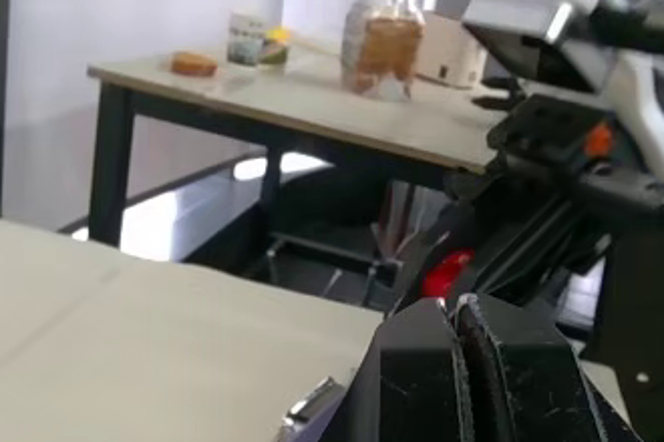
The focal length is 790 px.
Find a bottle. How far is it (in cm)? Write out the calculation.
Location: (385, 21)
Opposite edges: (353, 8), (424, 22)
Size in pixels = sqrt((424 - 353)^2 + (22 - 8)^2) = 72 px
Actual size ≈ 12.5 cm
Distance from the camera = focal length * actual size / size in pixels = 790 * 12.5 / 72 = 137.2 cm
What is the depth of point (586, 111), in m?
0.264
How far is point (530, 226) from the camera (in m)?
0.261
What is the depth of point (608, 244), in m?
0.280
